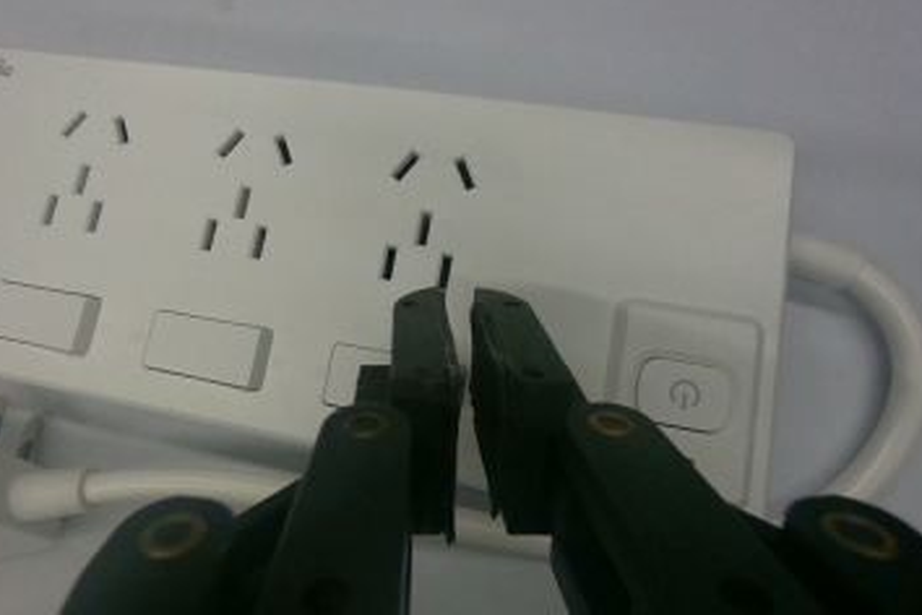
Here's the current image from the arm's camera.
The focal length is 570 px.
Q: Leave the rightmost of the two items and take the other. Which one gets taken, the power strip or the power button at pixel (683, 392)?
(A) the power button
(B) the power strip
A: B
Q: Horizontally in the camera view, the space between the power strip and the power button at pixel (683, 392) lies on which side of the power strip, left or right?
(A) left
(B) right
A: B
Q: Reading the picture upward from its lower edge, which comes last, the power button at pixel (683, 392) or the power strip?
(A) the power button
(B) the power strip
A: B
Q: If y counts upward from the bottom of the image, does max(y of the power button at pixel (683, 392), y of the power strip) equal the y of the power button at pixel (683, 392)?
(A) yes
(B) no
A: B
